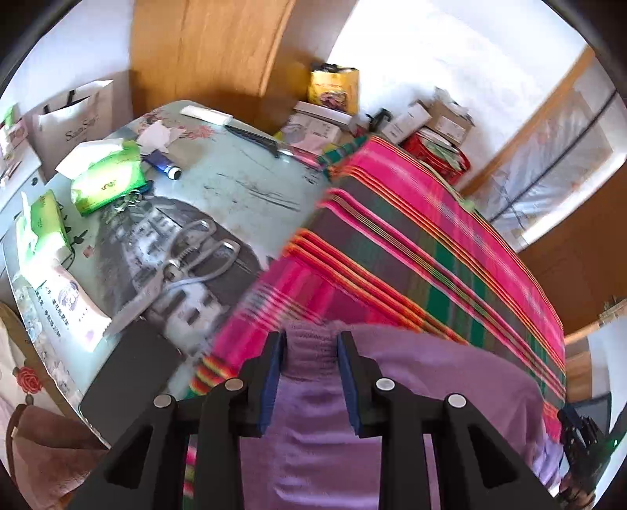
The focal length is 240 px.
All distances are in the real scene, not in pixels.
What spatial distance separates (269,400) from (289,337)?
0.05 m

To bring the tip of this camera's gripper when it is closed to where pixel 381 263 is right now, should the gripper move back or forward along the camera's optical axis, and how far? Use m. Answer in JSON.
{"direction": "forward", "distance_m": 0.096}

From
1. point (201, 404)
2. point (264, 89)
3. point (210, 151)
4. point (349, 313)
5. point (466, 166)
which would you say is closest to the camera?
point (201, 404)

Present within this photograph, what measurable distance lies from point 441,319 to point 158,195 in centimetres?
43.1

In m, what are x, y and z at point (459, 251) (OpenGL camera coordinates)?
(0.210, 0.034, -0.292)

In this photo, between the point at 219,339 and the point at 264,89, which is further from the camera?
the point at 264,89

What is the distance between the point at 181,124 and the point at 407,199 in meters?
0.50

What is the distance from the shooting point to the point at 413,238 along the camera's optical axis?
0.26m

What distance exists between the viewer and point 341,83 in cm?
79.4

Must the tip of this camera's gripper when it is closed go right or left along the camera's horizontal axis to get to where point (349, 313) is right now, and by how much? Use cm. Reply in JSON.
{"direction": "right", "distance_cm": 3.2}

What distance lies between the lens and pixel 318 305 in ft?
0.61

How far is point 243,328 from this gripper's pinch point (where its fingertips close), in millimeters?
57

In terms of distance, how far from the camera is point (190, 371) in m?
0.23

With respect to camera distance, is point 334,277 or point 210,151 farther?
point 210,151

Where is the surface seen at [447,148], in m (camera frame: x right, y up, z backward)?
(0.593, 0.550, -0.814)

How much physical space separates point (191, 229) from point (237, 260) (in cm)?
8.5

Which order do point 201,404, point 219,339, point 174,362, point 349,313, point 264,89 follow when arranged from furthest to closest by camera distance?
1. point 264,89
2. point 174,362
3. point 349,313
4. point 219,339
5. point 201,404

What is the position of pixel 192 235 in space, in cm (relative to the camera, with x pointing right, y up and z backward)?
(-16.7, 5.6, -30.6)

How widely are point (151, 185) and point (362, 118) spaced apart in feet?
3.58

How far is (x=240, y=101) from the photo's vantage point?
644mm

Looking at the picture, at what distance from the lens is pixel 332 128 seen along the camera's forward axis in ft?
3.10

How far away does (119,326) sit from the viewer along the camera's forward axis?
21.9 cm

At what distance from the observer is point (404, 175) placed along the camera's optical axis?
1.054 feet

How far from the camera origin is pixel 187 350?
0.798 feet

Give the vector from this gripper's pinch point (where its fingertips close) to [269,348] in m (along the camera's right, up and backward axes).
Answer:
(-0.018, 0.003, 0.029)

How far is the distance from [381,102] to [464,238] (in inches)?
39.08

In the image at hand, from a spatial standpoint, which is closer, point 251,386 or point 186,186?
point 251,386
